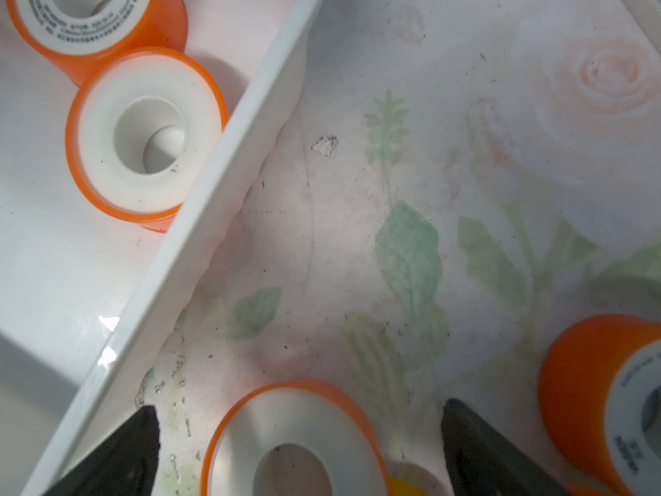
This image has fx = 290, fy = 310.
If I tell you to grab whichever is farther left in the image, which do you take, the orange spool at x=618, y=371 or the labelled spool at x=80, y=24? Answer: The labelled spool
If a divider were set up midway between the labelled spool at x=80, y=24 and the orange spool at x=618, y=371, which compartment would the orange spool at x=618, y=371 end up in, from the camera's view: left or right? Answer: Right
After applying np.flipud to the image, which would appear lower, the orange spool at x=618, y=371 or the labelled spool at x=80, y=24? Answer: The labelled spool
